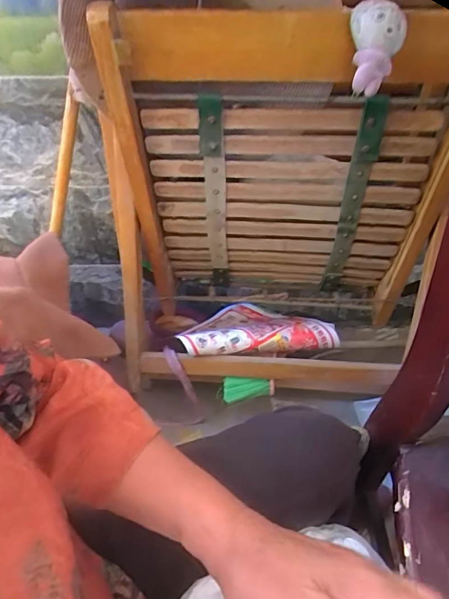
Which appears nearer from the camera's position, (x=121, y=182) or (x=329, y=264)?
(x=121, y=182)

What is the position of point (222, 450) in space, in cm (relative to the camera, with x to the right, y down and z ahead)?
(-0.2, 13.8, 38.8)

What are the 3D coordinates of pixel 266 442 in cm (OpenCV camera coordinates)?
(3.9, 13.2, 39.1)

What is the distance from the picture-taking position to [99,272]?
99.8 centimetres

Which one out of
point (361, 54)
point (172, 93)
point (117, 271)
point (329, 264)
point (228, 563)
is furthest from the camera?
point (117, 271)

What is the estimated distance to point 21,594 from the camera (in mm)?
173

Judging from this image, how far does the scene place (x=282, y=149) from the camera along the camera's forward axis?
632mm

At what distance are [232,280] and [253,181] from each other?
0.254 meters

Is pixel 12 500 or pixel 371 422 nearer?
pixel 12 500

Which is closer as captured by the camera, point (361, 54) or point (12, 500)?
point (12, 500)

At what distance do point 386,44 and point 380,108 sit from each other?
11.5 centimetres

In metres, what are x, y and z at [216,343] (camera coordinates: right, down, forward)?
(-0.015, 0.082, 0.799)

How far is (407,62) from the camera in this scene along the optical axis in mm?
560

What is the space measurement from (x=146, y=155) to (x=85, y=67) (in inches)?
5.20

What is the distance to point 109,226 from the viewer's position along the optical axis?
913 mm

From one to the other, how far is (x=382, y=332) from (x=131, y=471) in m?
0.961

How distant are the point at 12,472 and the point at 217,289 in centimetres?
72.0

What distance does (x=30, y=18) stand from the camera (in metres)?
0.664

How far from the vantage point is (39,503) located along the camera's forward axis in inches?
7.85

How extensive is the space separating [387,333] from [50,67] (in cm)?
93.9

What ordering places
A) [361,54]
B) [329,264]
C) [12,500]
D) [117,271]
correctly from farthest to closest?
[117,271] > [329,264] > [361,54] > [12,500]

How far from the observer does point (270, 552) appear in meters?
0.228

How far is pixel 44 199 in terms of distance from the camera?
0.875m
